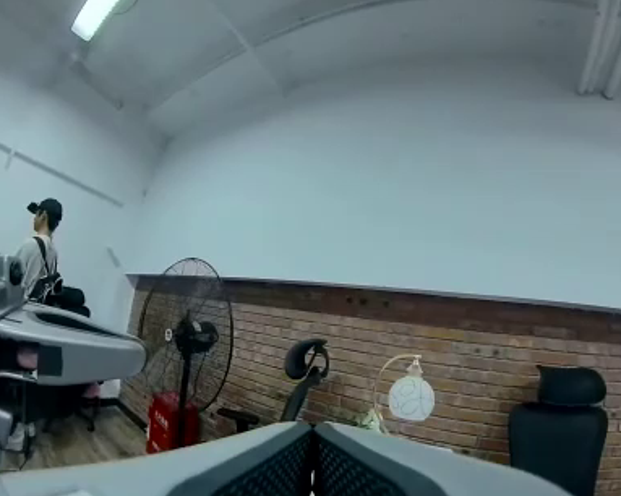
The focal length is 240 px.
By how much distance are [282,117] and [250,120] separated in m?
0.37

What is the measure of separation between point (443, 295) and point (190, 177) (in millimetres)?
2263

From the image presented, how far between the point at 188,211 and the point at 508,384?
2423 millimetres

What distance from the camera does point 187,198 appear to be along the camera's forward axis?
2.11m

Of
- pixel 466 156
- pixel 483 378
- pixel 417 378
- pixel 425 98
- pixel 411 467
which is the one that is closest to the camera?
pixel 411 467

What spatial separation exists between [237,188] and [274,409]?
1504 mm

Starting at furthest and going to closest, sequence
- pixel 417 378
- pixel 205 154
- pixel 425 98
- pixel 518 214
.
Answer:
pixel 205 154
pixel 425 98
pixel 518 214
pixel 417 378

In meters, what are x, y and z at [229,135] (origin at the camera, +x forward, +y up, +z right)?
(2.165, 1.027, -0.716)

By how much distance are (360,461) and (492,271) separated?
3.650 feet

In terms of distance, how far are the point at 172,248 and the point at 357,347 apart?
168.5 cm

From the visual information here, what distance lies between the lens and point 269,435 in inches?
3.20

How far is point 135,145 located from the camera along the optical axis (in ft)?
8.20

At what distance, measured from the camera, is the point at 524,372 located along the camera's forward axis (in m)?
0.77

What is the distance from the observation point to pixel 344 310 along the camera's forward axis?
4.091 ft

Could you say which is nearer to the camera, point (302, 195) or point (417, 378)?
point (417, 378)

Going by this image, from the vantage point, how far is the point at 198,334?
1140 mm

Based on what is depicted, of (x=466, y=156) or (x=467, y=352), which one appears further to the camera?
(x=466, y=156)

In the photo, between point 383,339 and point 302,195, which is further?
point 302,195

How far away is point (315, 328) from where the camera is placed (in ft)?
4.19

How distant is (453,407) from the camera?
83.6 centimetres

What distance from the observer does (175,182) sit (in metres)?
2.34

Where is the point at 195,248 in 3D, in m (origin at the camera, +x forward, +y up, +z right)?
(1.786, 0.016, -0.860)

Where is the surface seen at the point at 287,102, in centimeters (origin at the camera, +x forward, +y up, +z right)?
(196.5, 119.3, -18.7)
